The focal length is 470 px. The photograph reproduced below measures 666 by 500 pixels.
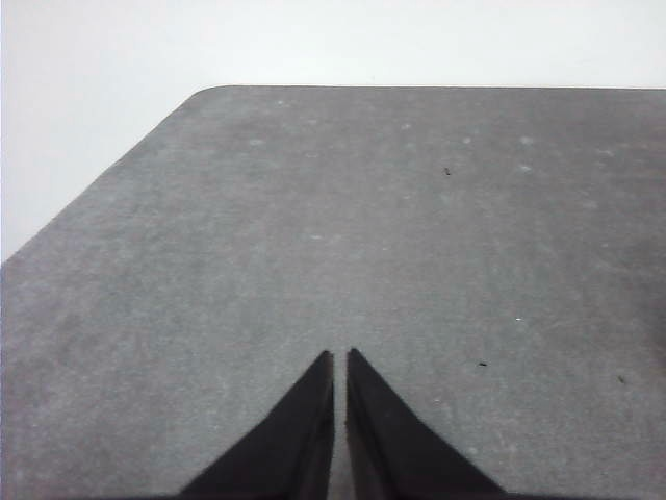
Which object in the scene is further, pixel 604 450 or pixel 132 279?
pixel 132 279

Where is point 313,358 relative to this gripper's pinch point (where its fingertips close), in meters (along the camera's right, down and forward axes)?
(-0.017, 0.033, 0.151)

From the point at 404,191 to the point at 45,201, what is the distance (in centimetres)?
67.5

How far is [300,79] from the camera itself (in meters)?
0.71

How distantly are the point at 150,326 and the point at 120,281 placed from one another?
0.193 ft

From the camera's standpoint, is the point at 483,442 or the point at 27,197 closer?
the point at 483,442

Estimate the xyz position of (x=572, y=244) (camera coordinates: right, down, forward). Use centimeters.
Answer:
(17.8, -0.5, 36.5)

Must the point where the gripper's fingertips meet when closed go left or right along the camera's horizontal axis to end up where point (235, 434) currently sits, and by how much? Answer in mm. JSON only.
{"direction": "left", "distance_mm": 53}

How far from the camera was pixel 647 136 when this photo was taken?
0.53 m

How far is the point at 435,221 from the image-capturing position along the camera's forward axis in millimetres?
396

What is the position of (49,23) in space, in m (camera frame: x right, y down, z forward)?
(-0.413, -0.322, 0.669)

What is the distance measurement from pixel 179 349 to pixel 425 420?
148mm

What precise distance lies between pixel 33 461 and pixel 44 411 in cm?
3.0

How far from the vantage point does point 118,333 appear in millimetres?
295

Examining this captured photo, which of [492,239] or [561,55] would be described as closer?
[492,239]

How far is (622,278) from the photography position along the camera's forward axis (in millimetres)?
329

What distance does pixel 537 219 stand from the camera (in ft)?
1.30

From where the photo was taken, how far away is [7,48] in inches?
26.96

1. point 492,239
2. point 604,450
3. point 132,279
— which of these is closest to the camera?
point 604,450

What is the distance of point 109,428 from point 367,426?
20.4cm

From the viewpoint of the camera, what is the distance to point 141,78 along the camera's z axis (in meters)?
0.71

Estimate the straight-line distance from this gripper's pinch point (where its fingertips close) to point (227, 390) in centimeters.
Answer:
15.6

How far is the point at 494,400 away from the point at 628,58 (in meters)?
0.62

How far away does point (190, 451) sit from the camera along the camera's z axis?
0.23 m

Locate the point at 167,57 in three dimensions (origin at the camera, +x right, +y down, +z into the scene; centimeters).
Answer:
(-25.4, -28.2, 69.4)

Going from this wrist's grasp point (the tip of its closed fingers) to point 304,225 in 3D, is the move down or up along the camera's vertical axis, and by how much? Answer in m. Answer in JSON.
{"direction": "up", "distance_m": 0.051}

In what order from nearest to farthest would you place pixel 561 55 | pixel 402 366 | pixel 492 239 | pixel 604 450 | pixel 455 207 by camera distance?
pixel 604 450
pixel 402 366
pixel 492 239
pixel 455 207
pixel 561 55
